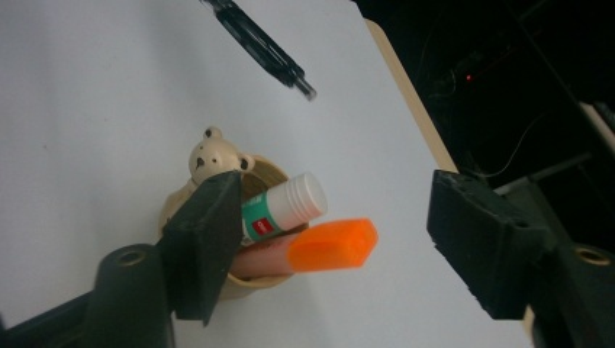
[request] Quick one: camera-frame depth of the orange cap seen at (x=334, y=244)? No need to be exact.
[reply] Close to 14 centimeters.
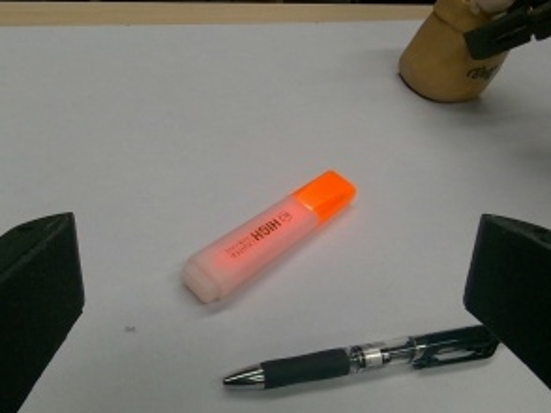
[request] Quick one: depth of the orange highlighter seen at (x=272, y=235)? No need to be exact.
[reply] Close to 21 centimeters.
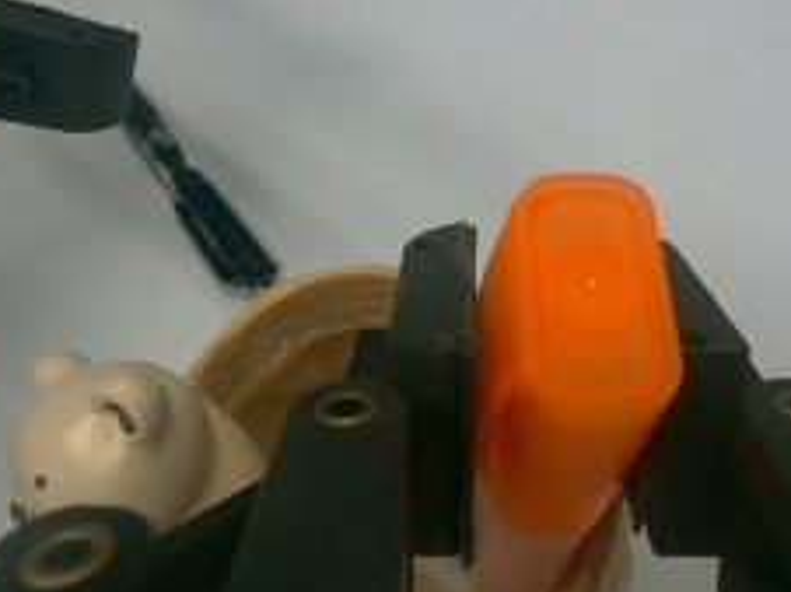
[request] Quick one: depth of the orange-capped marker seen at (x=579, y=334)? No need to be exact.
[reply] Close to 7 centimeters.
